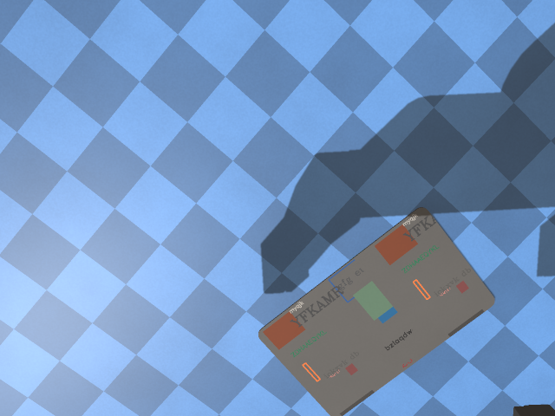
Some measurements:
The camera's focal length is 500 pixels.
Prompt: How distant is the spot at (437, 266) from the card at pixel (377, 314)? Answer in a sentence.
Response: I get 31 mm.

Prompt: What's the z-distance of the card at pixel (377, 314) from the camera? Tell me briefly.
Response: About 204 mm.

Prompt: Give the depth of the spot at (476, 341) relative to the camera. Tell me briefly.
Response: Roughly 208 mm from the viewpoint.

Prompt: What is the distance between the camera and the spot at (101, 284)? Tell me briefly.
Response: Estimated at 201 mm.

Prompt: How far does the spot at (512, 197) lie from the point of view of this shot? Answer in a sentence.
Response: It's about 194 mm away.

